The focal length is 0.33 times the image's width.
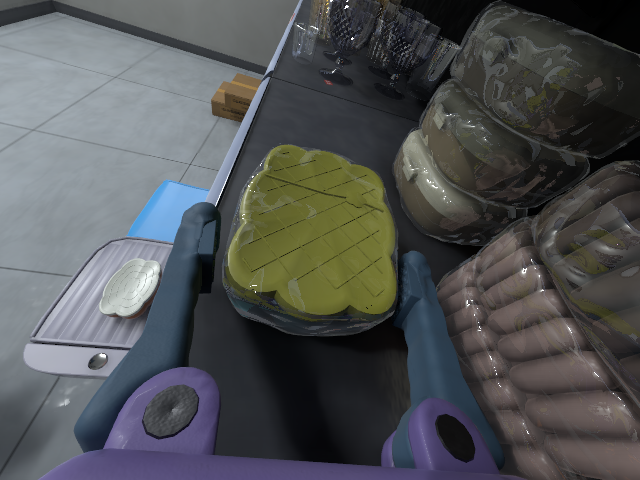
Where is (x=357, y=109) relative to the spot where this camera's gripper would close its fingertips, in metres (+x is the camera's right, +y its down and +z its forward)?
(0.058, -0.193, 0.200)

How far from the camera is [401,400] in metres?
0.122

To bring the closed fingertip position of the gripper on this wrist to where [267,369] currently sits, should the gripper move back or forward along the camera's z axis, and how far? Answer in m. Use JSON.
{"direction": "back", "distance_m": 0.021}

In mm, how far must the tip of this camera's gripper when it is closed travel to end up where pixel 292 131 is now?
172

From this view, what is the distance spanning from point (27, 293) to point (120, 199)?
51.4 cm

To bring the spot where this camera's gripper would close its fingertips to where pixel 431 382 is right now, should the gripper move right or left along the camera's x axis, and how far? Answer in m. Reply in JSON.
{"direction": "right", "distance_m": 0.039}

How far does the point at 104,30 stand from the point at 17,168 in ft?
6.546

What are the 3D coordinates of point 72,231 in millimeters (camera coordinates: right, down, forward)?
(-1071, -37, 1011)

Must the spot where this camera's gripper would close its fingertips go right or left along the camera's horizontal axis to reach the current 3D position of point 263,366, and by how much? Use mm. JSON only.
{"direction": "left", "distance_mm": 24}

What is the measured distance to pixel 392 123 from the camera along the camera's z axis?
0.339 meters

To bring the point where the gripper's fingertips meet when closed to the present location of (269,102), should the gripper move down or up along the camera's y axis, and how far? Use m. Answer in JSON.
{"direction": "up", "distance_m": 0.169}

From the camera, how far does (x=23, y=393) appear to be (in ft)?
2.278

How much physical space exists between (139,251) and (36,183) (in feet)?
3.390

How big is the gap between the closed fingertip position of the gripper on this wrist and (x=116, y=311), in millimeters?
562

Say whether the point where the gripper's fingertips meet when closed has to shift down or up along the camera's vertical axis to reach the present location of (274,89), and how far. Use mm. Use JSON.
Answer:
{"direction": "up", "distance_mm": 201}

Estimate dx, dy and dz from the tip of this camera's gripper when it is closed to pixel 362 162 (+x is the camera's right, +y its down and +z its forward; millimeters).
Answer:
(50, -89, 118)

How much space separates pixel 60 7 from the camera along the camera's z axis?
2.120m

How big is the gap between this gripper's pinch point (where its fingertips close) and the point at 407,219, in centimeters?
11.8

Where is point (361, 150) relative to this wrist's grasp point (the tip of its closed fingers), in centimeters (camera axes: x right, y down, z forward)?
(5.2, -10.8, 13.3)

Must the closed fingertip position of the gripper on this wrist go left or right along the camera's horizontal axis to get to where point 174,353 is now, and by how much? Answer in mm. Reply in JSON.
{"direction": "left", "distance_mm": 32}
